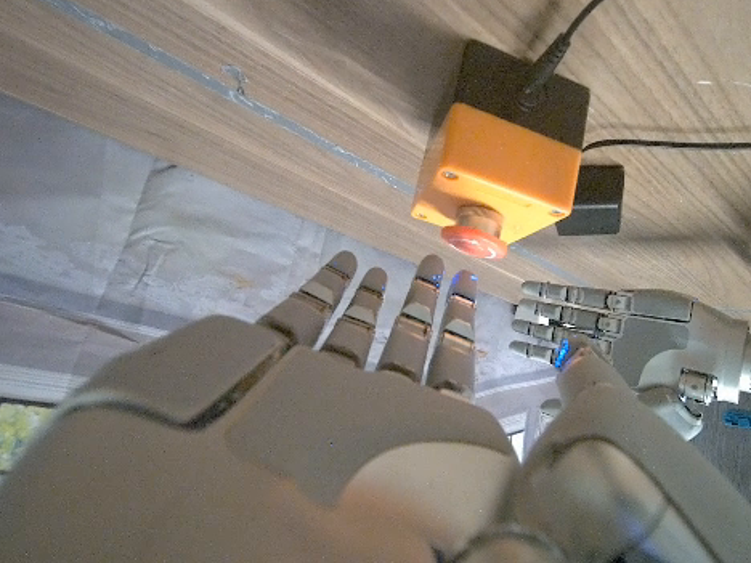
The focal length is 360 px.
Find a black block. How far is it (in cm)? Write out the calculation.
Position in the image: (589, 198)
Edge pixels: (590, 166), (590, 234)
Size in pixels = 234 - 166 = 68 px
True size ≈ 5.0 cm
Distance = focal length · true size / size in pixels = 360 · 5.0 / 68 = 26.5 cm
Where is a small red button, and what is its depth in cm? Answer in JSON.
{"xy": [477, 239], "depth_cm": 19.2}
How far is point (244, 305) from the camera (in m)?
0.518
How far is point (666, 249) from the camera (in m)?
0.359
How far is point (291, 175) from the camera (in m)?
0.412
